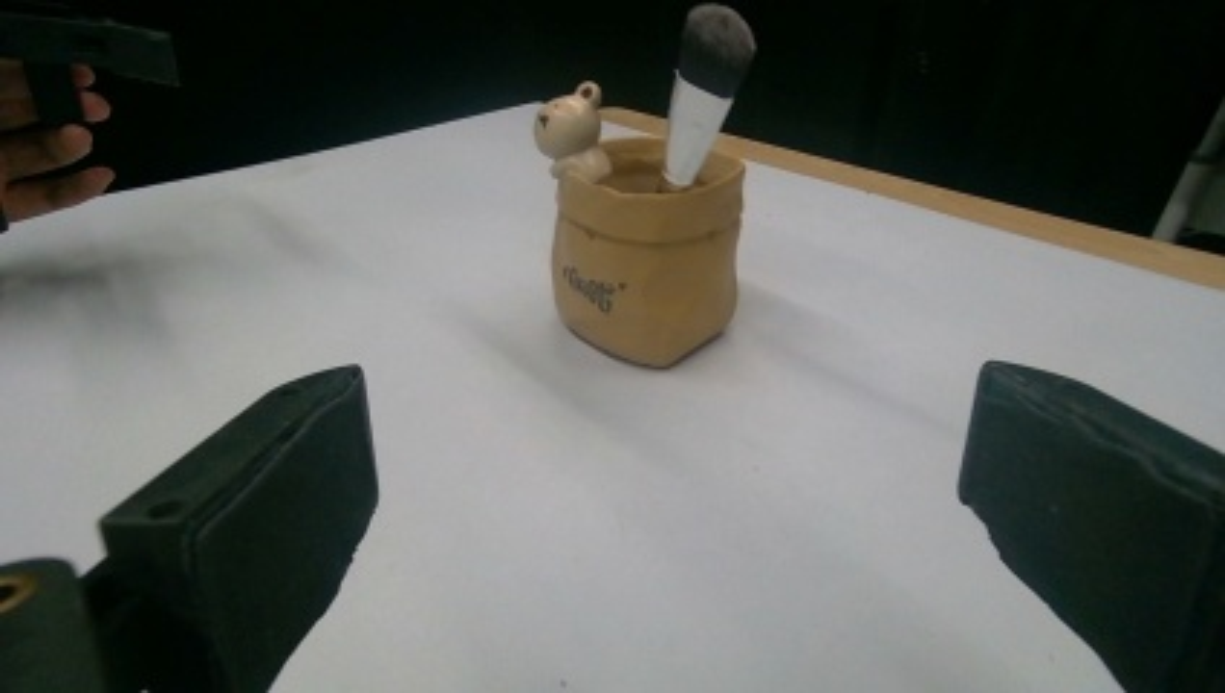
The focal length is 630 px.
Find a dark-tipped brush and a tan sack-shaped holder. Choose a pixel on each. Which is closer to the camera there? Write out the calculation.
Dark-tipped brush: at (706, 88), depth ≈ 19.2 cm
Tan sack-shaped holder: at (648, 267), depth ≈ 24.3 cm
Compare the depths: 19.2 < 24.3
Answer: dark-tipped brush
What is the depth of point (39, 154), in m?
0.343
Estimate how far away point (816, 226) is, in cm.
39.1
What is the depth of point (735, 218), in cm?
25.1
